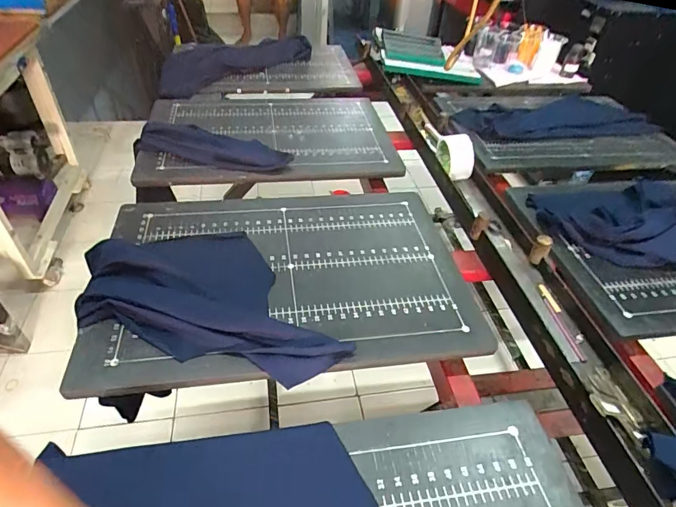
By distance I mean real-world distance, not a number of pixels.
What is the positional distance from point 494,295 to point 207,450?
1.654m

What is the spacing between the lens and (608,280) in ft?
2.479

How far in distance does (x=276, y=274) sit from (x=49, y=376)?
144.2cm

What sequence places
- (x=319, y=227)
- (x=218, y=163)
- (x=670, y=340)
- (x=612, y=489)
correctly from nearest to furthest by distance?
(x=319, y=227) < (x=218, y=163) < (x=612, y=489) < (x=670, y=340)

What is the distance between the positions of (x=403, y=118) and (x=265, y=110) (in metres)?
0.383

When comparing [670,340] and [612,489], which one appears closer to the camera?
[612,489]

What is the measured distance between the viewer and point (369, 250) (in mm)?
753

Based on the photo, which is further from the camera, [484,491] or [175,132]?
[175,132]

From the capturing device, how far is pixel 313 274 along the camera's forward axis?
72.6cm

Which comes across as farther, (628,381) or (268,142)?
(268,142)

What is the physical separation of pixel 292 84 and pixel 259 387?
1014 mm

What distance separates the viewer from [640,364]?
2.279 feet

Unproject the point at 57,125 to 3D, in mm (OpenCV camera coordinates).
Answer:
(-1544, -702, 2267)

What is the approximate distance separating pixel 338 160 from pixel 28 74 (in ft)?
6.749

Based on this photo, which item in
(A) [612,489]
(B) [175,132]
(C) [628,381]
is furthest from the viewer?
(A) [612,489]

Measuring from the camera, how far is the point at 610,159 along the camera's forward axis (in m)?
1.125

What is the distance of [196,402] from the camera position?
1.421m

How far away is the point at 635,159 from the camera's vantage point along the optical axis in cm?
113.0

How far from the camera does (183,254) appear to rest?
2.369 ft

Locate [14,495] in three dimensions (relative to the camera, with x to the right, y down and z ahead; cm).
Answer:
(-26.5, 19.8, 33.5)

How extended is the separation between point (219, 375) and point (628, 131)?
128.2 cm

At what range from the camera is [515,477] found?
0.489 m

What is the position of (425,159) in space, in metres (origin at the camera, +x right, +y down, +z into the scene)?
(0.229, -0.249, 1.112)
